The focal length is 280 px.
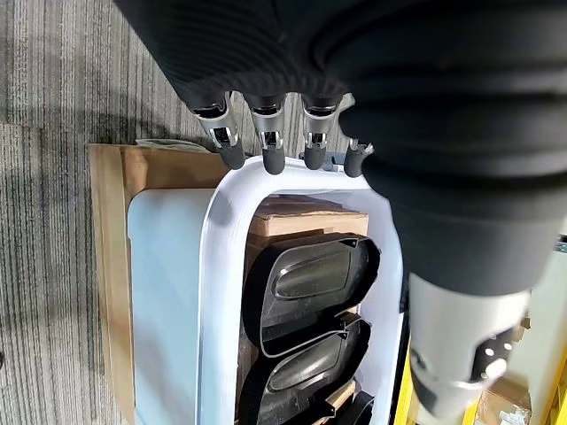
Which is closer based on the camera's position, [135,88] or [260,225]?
[260,225]

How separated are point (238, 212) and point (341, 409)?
1.417ft

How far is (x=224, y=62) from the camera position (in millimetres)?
73

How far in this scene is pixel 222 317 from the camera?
0.185 metres

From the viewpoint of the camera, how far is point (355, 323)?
0.493m

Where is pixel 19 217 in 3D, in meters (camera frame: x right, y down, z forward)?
(-0.451, -0.018, 0.461)

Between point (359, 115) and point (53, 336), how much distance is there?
685 millimetres

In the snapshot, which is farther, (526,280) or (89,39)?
(89,39)

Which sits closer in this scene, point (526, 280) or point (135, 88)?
point (526, 280)

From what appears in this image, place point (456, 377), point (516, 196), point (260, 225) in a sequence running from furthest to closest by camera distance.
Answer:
point (260, 225) > point (456, 377) > point (516, 196)

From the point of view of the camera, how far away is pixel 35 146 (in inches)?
18.21

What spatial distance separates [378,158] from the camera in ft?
0.206

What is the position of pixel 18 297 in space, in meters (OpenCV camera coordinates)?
(-0.467, 0.120, 0.474)

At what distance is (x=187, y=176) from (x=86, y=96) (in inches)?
9.62

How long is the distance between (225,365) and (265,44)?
0.192 meters

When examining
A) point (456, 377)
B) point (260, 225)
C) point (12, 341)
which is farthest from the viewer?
point (12, 341)

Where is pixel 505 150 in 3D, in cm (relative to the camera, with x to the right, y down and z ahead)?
(3.5, -1.3, 4.6)

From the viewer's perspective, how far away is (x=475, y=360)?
0.064 m

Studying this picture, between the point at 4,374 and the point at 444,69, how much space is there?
72.8 cm

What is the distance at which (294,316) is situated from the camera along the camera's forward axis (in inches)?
14.85

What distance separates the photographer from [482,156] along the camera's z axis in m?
0.047

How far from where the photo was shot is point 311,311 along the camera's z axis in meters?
0.403

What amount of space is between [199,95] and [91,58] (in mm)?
584
